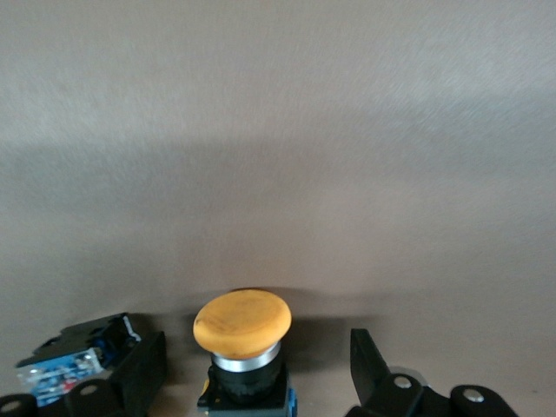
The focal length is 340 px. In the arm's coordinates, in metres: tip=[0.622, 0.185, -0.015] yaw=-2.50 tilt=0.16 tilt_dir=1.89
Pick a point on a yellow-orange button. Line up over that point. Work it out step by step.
Yellow-orange button: at (242, 323)
Spot straight below the gripper: (259, 339)
Gap right in the image ≈ -0.002 m
Gap up in the image ≈ 0.028 m
Image right, in the arm's axes = (cos(yaw), sin(yaw)) = (cos(-2.50), sin(-2.50)) = (-0.801, -0.598)
Image up, in the arm's axes = (-sin(yaw), cos(yaw)) = (0.598, -0.801)
Move = gap right × image right + gap up × image up = -0.002 × (-0.801, -0.598) + 0.028 × (0.598, -0.801) = (0.018, -0.021) m
Goal = tip + move = (0.622, 0.185) + (0.018, -0.021) = (0.640, 0.164) m
Length of the move = √(0.018² + (-0.021)²) = 0.028 m
Lined up before moving (within 0.02 m)? 0.028 ≥ 0.02, so no
